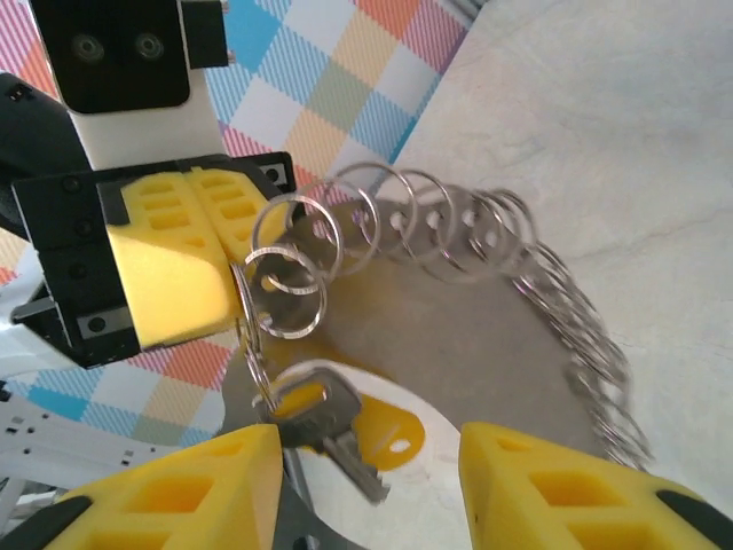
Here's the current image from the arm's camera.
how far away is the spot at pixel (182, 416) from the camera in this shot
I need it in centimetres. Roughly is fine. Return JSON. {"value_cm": 83}
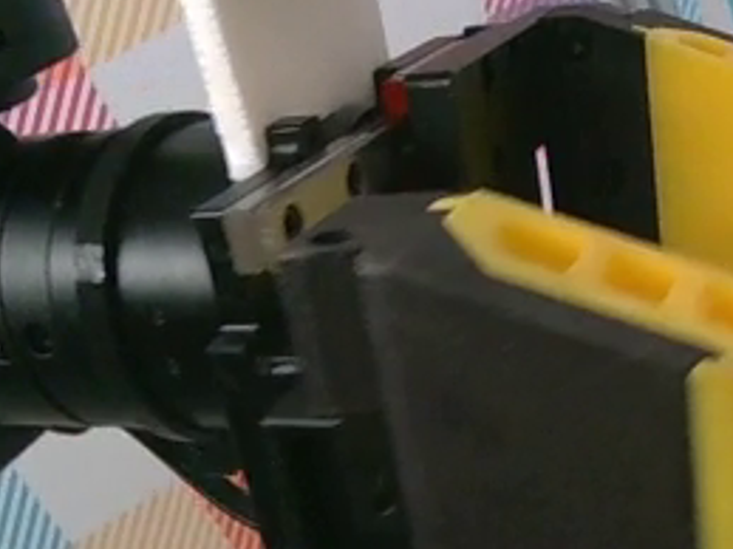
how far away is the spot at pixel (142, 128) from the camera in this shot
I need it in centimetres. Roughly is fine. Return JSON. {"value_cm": 20}
